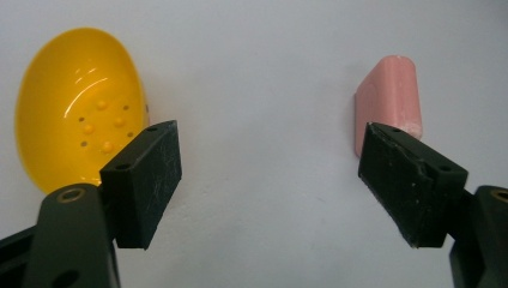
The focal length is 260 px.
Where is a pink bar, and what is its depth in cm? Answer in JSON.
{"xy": [388, 95], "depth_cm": 19.5}
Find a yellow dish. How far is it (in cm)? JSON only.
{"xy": [80, 113], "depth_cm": 19.0}
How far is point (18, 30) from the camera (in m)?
0.24
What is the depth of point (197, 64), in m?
0.25
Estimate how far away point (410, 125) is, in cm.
18.2
